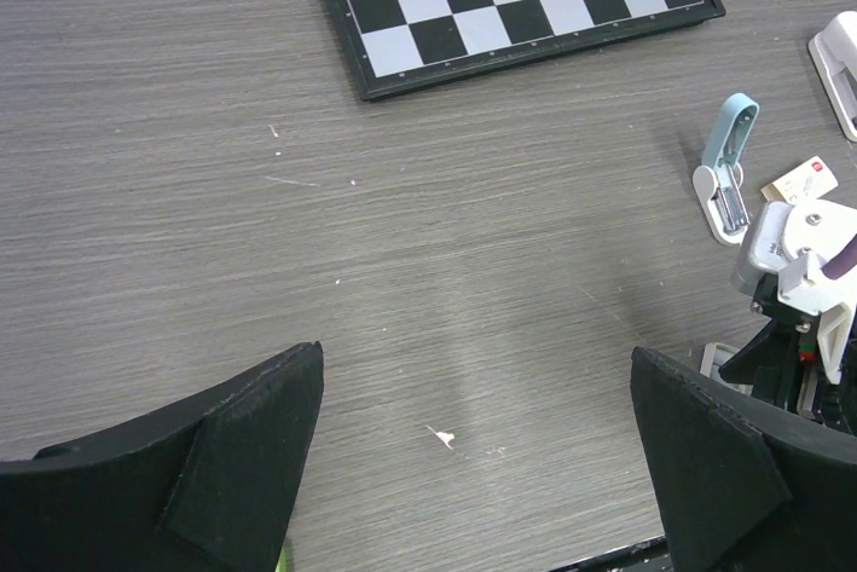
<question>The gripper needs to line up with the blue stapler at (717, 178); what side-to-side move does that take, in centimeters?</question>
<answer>right 18.0</answer>
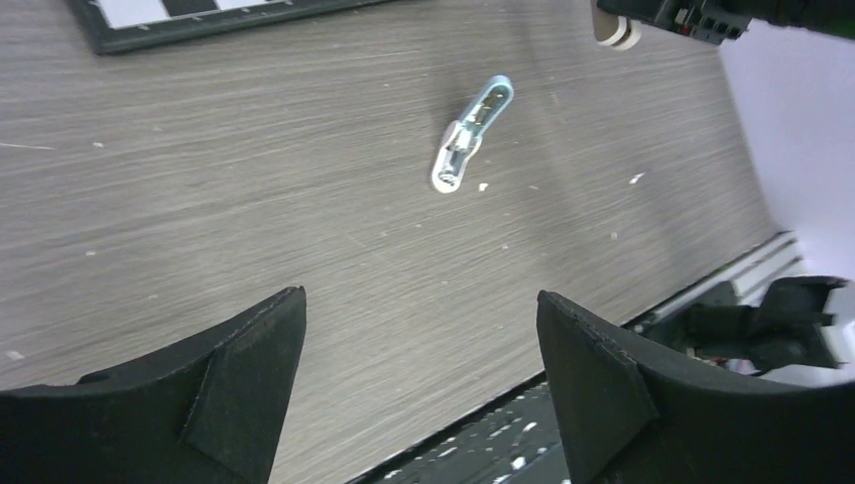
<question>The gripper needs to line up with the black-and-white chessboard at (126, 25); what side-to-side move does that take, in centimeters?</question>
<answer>left 19.7</answer>
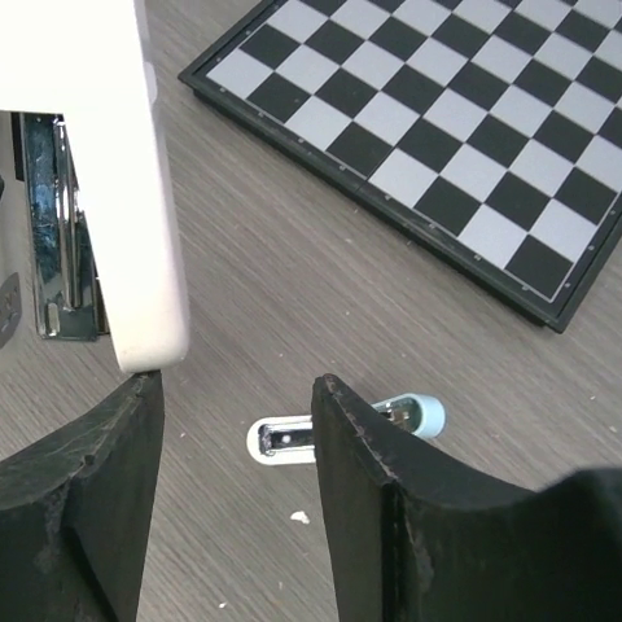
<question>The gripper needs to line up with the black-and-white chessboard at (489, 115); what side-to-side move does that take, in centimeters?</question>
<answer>right 17.9</answer>
